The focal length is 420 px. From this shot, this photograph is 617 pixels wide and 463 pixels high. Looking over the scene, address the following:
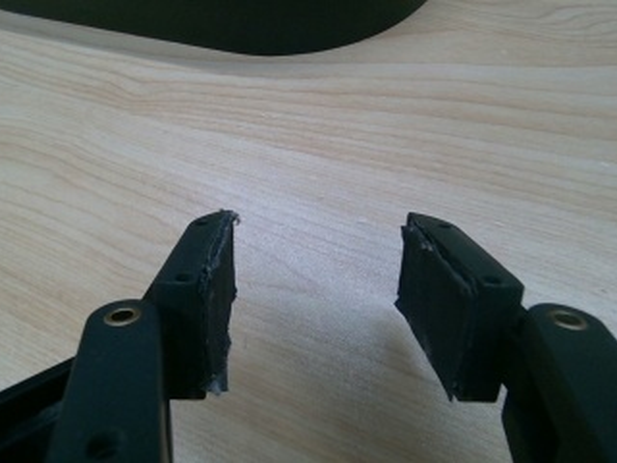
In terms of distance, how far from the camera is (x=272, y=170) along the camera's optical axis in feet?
0.50

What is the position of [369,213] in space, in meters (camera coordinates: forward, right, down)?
(0.139, 0.020, -0.006)

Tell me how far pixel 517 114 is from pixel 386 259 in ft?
0.25

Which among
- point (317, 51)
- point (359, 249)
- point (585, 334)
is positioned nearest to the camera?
point (585, 334)

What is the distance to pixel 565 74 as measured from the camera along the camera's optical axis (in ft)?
0.54

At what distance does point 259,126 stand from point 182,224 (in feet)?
0.17

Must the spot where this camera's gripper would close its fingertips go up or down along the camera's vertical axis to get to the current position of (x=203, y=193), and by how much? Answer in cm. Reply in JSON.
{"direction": "up", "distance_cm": 2.0}

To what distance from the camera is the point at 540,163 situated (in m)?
0.14

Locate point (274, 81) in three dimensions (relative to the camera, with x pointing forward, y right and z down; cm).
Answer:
(17.6, -1.4, -6.3)

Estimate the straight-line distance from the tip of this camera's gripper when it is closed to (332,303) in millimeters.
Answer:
18

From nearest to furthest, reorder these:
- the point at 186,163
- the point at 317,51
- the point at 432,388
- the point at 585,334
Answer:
the point at 585,334 → the point at 432,388 → the point at 186,163 → the point at 317,51

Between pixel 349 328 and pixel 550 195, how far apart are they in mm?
78

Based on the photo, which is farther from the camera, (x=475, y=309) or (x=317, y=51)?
(x=317, y=51)

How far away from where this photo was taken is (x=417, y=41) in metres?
0.18

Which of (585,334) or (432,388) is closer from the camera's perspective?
(585,334)

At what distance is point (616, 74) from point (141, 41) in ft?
0.67

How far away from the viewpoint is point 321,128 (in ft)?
0.53

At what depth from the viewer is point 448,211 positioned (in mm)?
137

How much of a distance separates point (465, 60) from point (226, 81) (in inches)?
3.91

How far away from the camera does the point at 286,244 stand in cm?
13.5

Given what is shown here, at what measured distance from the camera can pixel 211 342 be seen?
7.5 centimetres

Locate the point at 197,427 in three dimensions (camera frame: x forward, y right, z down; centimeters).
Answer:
(10.8, -2.9, 5.1)

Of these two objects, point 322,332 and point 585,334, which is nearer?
point 585,334

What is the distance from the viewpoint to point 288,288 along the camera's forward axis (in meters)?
0.13

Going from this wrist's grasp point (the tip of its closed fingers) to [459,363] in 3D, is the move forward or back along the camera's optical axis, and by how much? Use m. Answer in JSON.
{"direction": "back", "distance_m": 0.037}

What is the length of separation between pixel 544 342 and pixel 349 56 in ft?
0.49

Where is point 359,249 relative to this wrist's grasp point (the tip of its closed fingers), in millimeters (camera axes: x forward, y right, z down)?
(19, 13, -1)
